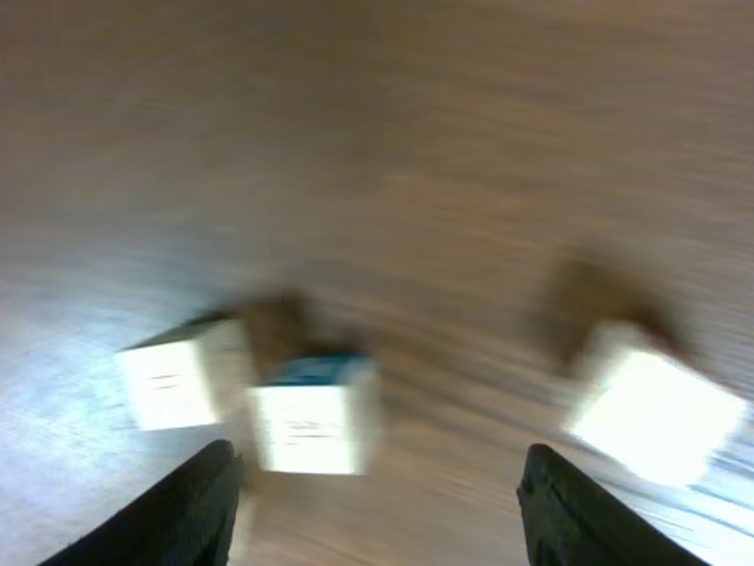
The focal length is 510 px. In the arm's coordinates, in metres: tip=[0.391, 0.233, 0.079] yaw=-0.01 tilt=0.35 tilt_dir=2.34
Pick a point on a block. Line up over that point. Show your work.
Block: pixel (658, 417)
Where the gripper would land: (440, 338)
Error right in the picture: about 0.063 m
Error up in the picture: about -0.009 m
Picture right, in the arm's axes = (cos(yaw), sin(yaw)) = (cos(-0.01), sin(-0.01)) = (1.000, -0.010)
Picture up, in the arm's axes = (-sin(yaw), cos(yaw)) = (0.010, 1.000)
Move = error right * picture right + error up * picture up = 0.063 * (1.000, -0.010) + (-0.009) * (0.010, 1.000) = (0.063, -0.010) m
Goal = tip + move = (0.391, 0.233) + (0.063, -0.010) = (0.454, 0.223) m
Distance to move = sqrt(0.063^2 + (-0.010)^2) = 0.064 m
Lined up already (within 0.02 m)? 0.064 >= 0.02, so no
